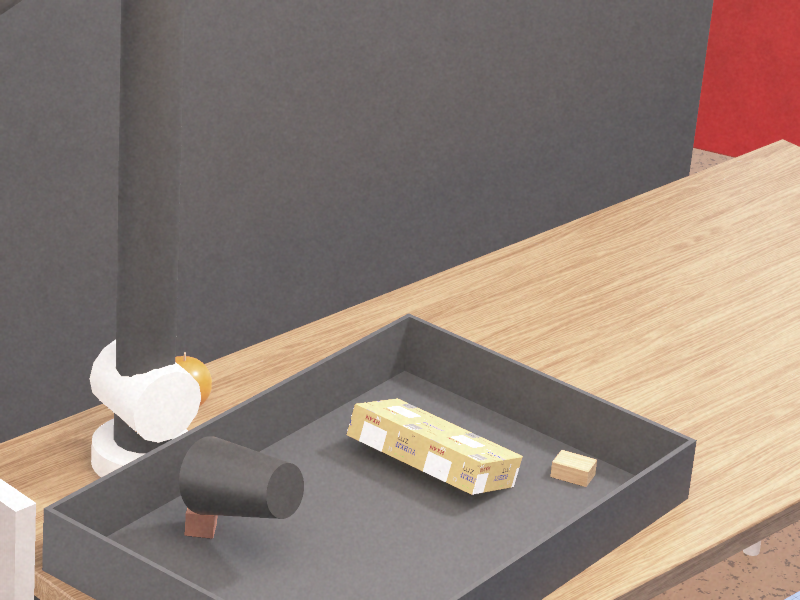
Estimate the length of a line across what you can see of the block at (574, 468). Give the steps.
Physical size ≈ 4.8 cm
Edges: (552, 462), (594, 474)
Apparent size = √((594 - 552)² + (474 - 462)²) = 44 px
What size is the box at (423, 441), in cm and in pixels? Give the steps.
Physical size ≈ 19.5 cm
Edges: (353, 409), (514, 483)
Apparent size = √((514 - 353)² + (483 - 409)²) = 177 px
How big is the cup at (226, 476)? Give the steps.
Physical size ≈ 12.8 cm
Edges: (180, 474), (303, 480)
Apparent size = √((303 - 180)² + (480 - 474)²) = 123 px
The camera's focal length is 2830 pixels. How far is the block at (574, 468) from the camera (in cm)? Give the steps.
Depth = focal length × physical size / apparent size = 2830 × 4.8 / 44 = 308.7 cm
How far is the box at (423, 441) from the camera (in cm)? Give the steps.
Depth = focal length × physical size / apparent size = 2830 × 19.5 / 177 = 311.8 cm
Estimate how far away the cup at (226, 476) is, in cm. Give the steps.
Depth = focal length × physical size / apparent size = 2830 × 12.8 / 123 = 294.5 cm
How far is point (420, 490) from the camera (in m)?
3.082
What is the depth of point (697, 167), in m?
6.070
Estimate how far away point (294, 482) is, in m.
2.883
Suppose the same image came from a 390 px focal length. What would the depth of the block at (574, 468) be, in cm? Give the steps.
Depth = focal length × physical size / apparent size = 390 × 4.8 / 44 = 42.5 cm
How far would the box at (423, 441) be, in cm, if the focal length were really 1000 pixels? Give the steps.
Depth = focal length × physical size / apparent size = 1000 × 19.5 / 177 = 110.2 cm
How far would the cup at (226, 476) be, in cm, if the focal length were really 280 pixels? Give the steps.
Depth = focal length × physical size / apparent size = 280 × 12.8 / 123 = 29.1 cm
